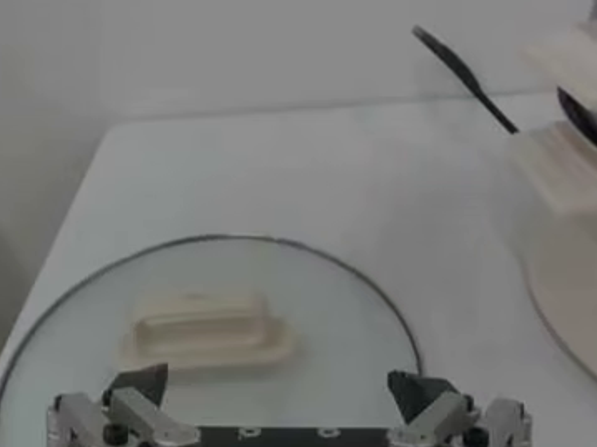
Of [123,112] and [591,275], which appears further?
[123,112]

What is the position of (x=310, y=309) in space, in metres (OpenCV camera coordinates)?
(0.008, 0.064, 0.403)

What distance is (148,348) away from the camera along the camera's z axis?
12.96 inches

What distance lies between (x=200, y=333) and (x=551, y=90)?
1.853 feet

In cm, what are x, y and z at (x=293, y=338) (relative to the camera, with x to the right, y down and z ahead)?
(-0.4, 7.3, 34.5)

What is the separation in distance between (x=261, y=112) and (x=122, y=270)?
308 mm

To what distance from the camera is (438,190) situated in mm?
533

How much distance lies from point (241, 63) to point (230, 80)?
0.02 metres

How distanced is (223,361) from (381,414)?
102 mm

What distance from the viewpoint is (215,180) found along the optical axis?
0.55m

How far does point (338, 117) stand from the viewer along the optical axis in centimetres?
65.7

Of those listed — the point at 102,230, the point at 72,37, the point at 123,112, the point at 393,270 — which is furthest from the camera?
the point at 123,112

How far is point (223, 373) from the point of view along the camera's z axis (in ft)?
1.17

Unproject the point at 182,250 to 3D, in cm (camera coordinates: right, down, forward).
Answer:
(-9.9, 2.2, 45.5)

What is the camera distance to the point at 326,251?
18.20 inches

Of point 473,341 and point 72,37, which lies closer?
point 473,341

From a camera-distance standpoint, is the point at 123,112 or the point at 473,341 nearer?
the point at 473,341

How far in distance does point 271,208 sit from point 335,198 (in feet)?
0.20

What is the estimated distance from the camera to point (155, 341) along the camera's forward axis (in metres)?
0.33

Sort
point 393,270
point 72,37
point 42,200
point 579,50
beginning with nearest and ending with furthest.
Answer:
point 579,50
point 393,270
point 72,37
point 42,200

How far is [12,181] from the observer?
693mm

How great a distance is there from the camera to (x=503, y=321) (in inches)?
15.77

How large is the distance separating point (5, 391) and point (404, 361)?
0.27 meters
